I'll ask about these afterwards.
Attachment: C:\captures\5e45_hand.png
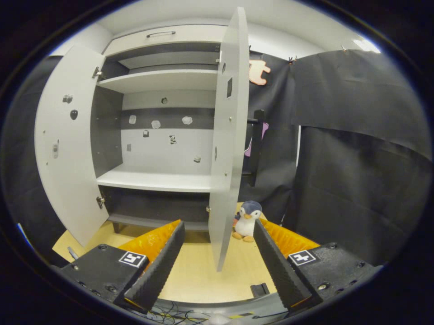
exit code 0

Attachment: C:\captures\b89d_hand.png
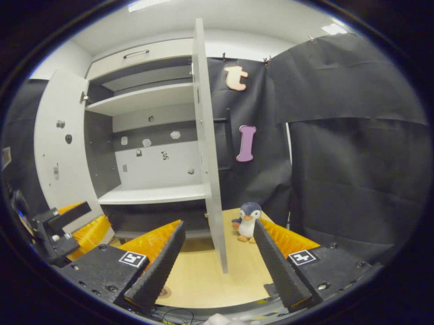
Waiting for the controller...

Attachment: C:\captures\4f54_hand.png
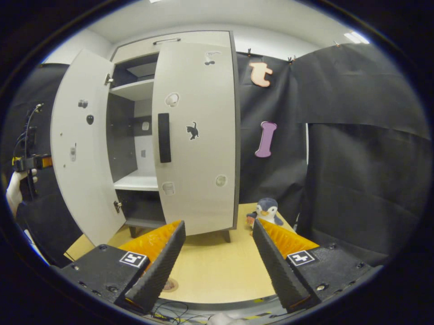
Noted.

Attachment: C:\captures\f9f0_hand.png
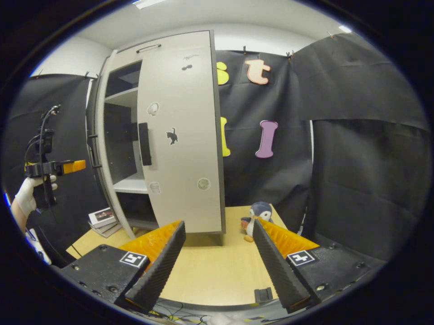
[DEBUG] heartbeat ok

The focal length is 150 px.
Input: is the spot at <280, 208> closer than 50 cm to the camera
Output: no
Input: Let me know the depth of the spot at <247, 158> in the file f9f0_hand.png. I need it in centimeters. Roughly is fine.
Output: 100 cm
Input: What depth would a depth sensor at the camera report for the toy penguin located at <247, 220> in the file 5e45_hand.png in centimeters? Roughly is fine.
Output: 61 cm
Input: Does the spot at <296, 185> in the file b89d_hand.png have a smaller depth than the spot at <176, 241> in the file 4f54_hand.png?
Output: no
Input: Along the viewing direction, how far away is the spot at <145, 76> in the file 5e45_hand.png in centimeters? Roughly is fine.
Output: 39 cm
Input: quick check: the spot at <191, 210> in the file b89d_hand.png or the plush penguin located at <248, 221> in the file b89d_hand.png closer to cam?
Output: the plush penguin located at <248, 221> in the file b89d_hand.png
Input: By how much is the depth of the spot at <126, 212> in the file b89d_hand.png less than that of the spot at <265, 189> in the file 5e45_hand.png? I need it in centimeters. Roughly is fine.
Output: 44 cm
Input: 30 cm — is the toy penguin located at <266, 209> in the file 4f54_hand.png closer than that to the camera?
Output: no
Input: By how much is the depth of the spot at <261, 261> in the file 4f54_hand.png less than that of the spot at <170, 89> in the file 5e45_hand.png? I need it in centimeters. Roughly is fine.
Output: 16 cm
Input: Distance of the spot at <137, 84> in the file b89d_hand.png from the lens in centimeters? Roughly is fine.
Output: 61 cm
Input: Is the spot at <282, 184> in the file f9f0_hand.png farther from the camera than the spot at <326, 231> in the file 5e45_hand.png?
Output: yes
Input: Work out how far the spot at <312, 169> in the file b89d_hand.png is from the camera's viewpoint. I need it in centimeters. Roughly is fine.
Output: 78 cm
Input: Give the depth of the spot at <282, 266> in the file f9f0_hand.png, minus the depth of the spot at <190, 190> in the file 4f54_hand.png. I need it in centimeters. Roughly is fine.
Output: -39 cm
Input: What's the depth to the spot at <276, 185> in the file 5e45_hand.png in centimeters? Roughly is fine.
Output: 108 cm
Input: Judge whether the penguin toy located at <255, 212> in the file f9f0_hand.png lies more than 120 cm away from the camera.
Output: no
